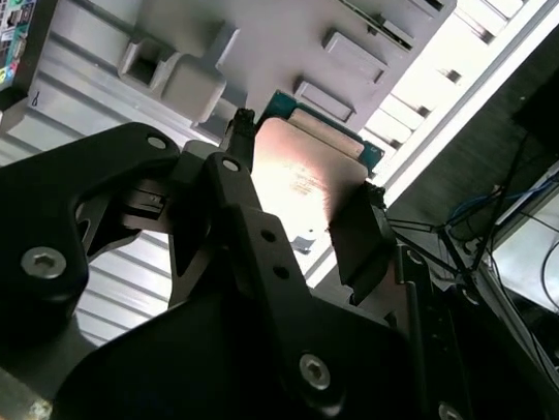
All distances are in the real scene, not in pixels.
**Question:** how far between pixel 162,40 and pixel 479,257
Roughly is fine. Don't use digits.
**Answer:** One thousand eighty-seven millimetres.

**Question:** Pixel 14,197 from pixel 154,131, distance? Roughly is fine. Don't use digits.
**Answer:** Forty-three millimetres.

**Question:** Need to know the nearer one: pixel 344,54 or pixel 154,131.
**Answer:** Pixel 154,131.

